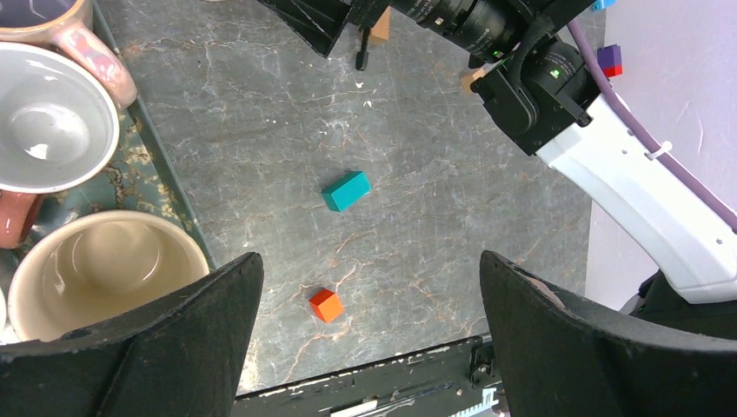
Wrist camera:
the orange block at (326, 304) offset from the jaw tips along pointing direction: 10.5 centimetres
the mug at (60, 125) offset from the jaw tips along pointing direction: 15.4 centimetres
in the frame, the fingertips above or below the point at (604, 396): above
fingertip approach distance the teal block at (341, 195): 20.0 centimetres
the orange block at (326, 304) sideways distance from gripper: left: 5.1 centimetres
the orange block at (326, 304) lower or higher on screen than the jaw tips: lower
